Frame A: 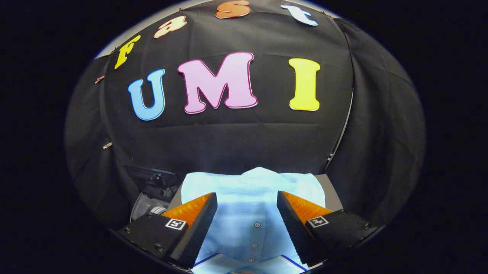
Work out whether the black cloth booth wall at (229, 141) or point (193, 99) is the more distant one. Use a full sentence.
Of the black cloth booth wall at (229, 141) and point (193, 99), the one sitting further away is the black cloth booth wall at (229, 141).

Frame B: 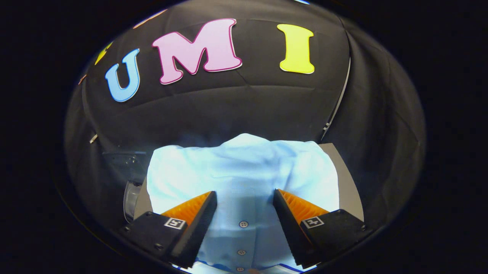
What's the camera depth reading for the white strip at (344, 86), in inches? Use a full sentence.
As far as I can tell, the white strip at (344, 86) is 17in from the camera.

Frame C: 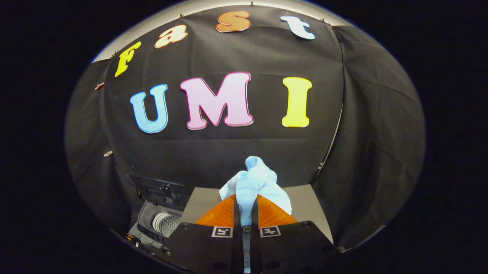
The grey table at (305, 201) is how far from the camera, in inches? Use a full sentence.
Measured from the camera, the grey table at (305, 201) is 12in away.

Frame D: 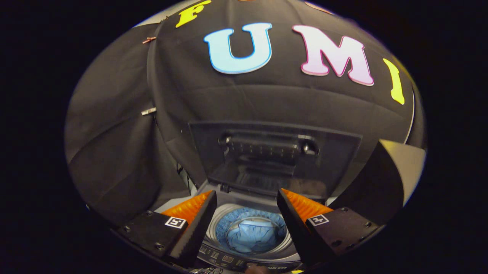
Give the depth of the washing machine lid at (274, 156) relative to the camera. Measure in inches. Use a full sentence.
The distance between the camera and the washing machine lid at (274, 156) comes out to 9in.

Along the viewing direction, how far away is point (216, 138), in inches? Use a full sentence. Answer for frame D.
Point (216, 138) lies at roughly 10in from the camera.

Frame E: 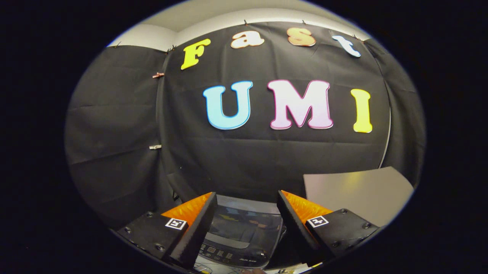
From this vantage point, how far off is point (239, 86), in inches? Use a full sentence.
The camera is separated from point (239, 86) by 26in.

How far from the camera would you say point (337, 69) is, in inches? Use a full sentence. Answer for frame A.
From where the picture was taken, point (337, 69) is about 16in away.

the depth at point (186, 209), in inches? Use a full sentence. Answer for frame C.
Along the camera's viewing axis, point (186, 209) is 11in out.

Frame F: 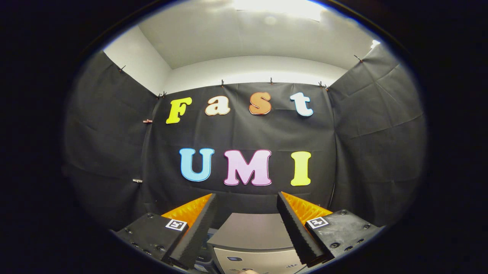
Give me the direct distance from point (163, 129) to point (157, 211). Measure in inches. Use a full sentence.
The distance from point (163, 129) to point (157, 211) is 39in.

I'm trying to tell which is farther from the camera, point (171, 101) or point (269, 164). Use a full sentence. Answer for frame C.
Of point (171, 101) and point (269, 164), the more distant from the viewpoint is point (269, 164).

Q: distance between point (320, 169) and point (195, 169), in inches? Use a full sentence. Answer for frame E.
The segment joining point (320, 169) and point (195, 169) has a length of 33in.

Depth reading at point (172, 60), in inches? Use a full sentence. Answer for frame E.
The range from the camera to point (172, 60) is 30in.

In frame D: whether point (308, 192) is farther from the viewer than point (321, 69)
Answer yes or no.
No

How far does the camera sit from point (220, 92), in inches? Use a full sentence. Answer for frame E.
Point (220, 92) appears at a camera distance of 28in.

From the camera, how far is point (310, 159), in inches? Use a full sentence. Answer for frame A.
Seen from the camera, point (310, 159) lies at a depth of 27in.

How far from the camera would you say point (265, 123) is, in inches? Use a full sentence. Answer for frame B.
The camera is separated from point (265, 123) by 23in.

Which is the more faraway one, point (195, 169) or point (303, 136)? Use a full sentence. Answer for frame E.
From the camera's viewpoint, the farther of point (195, 169) and point (303, 136) is point (195, 169).

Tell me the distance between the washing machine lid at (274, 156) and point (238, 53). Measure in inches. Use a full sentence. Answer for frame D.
The actual distance between the washing machine lid at (274, 156) and point (238, 53) is close to 19in.

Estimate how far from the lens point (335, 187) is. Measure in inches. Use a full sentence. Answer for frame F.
The range from the camera to point (335, 187) is 30in.

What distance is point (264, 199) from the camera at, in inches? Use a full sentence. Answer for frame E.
The range from the camera to point (264, 199) is 30in.

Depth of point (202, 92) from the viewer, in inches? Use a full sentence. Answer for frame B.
The estimated depth of point (202, 92) from the camera is 18in.

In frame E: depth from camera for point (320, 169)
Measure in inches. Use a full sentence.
Point (320, 169) appears at a camera distance of 25in.

